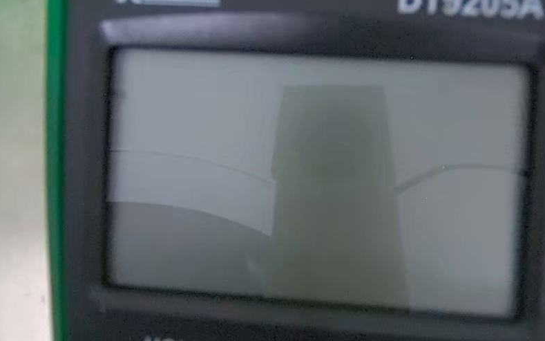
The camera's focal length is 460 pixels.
the surface at (x=83, y=229) observed depth:
7.3 cm
the surface at (x=1, y=263) depth estimate:
19.4 cm
range to the surface at (x=179, y=115):
7.1 cm
camera distance difference the surface at (x=25, y=187) vs the surface at (x=188, y=292):
11.4 cm
depth at the surface at (x=509, y=128):
6.4 cm
range to the surface at (x=315, y=76):
6.8 cm
true distance the surface at (x=25, y=187) to the surface at (x=179, y=115):
14.3 cm
